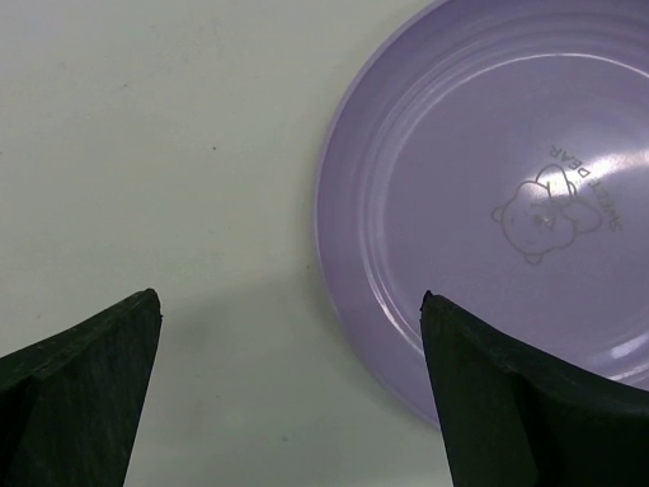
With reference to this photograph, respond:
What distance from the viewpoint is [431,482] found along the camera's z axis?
0.230 metres

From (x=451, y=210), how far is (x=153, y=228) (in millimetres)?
155

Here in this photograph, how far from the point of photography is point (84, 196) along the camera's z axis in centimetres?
27.8

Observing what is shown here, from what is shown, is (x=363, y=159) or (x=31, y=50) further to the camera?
(x=31, y=50)

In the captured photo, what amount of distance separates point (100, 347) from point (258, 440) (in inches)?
6.52

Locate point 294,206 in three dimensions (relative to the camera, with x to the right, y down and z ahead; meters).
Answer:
(-0.015, -0.018, 0.246)

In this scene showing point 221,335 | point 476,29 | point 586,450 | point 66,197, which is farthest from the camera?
point 66,197

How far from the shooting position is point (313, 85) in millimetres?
244

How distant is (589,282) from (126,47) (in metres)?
0.261

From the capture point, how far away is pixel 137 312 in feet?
0.425

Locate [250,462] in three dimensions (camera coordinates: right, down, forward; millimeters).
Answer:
(-38, 112, 253)

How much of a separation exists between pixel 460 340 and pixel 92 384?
8.0 cm

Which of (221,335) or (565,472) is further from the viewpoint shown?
(221,335)

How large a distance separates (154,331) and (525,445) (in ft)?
0.343

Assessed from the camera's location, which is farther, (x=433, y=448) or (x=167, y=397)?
(x=167, y=397)

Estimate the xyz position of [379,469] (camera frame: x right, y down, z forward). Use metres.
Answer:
(0.026, 0.107, 0.236)

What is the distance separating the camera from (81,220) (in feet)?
0.913

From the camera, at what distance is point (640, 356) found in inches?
8.18

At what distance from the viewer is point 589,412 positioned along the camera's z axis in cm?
6.2

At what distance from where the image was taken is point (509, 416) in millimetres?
85

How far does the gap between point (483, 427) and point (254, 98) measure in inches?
7.87

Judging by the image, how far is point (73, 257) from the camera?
280mm

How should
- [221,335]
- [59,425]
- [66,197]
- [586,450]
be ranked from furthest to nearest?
[66,197] → [221,335] → [59,425] → [586,450]
